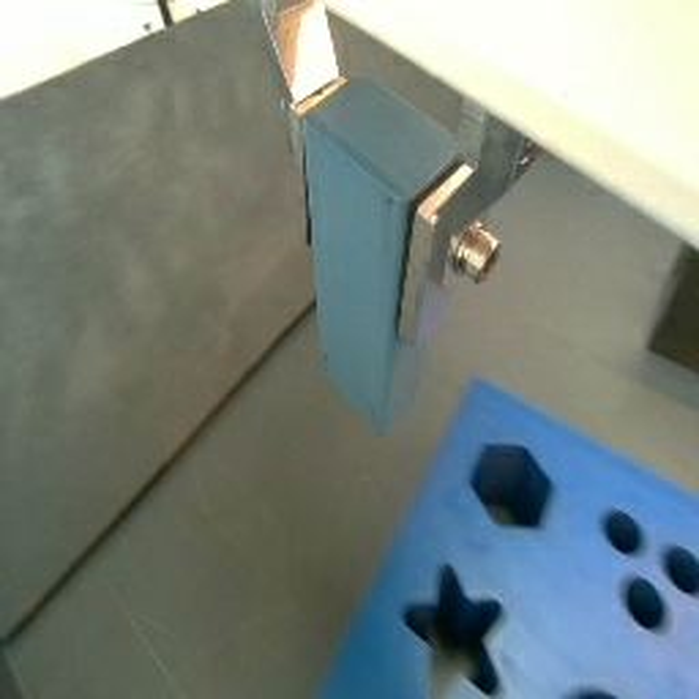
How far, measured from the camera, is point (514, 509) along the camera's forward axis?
10.64 inches

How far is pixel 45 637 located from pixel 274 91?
0.356m

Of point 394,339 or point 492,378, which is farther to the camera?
point 492,378

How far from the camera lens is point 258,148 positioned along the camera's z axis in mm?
376

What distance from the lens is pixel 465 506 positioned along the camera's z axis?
0.225 meters

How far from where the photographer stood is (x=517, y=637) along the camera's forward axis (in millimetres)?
189

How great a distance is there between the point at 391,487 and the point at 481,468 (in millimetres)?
64

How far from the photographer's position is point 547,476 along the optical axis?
0.760ft

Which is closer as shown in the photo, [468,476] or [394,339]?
[394,339]

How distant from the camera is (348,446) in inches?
12.26

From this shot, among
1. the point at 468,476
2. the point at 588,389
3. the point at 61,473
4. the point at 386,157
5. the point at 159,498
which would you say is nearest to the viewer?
the point at 386,157

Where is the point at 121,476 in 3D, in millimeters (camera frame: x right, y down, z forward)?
(-148, 63, 287)

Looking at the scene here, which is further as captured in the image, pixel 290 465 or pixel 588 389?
pixel 588 389

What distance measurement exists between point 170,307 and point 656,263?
1.442ft

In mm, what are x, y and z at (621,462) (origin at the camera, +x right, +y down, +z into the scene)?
(154, 46, 233)

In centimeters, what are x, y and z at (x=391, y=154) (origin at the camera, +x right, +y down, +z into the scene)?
(1.4, -4.0, 11.5)

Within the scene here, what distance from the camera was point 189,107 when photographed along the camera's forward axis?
1.131 feet

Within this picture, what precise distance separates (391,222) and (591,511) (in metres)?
0.180

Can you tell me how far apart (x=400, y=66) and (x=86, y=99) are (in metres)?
0.327

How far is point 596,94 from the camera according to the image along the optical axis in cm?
6.7

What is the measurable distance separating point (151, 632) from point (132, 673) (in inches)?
0.68

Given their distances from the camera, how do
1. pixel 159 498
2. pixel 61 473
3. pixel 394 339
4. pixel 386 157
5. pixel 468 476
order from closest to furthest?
1. pixel 386 157
2. pixel 394 339
3. pixel 468 476
4. pixel 61 473
5. pixel 159 498

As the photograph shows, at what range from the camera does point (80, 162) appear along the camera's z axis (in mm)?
296
